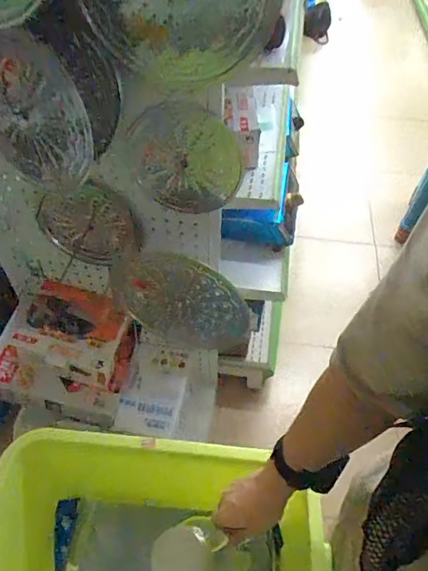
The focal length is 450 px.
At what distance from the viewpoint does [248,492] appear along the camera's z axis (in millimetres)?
631

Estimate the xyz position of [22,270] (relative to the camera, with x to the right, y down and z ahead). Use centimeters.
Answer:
(-53.0, -4.1, 123.5)

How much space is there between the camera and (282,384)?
60.98 inches

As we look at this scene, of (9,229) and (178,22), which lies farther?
(9,229)

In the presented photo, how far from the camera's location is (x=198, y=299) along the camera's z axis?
97.3 cm

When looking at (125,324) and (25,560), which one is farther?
(125,324)

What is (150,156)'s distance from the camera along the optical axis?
0.843 meters

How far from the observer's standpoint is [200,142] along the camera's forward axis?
2.710 feet

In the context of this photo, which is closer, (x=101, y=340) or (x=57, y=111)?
(x=57, y=111)

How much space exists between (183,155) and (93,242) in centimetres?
34.0

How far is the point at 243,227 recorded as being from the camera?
1.248 meters

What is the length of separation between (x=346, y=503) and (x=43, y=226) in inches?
34.91

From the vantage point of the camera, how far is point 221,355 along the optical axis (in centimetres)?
144.4

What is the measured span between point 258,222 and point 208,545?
819 millimetres

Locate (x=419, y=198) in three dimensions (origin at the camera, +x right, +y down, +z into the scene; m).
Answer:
(0.884, -0.374, 1.920)

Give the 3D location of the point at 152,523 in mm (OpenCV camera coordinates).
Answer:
(-119, 456, 856)

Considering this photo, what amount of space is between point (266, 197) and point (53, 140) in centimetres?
48.0

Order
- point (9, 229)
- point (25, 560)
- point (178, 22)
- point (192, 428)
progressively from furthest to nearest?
1. point (192, 428)
2. point (9, 229)
3. point (25, 560)
4. point (178, 22)

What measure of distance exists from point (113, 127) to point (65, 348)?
614 mm

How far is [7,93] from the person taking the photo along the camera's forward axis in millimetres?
720

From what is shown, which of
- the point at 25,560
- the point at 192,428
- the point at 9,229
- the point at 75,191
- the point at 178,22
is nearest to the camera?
the point at 178,22

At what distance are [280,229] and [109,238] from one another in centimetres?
50.5

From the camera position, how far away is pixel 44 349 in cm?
113.5
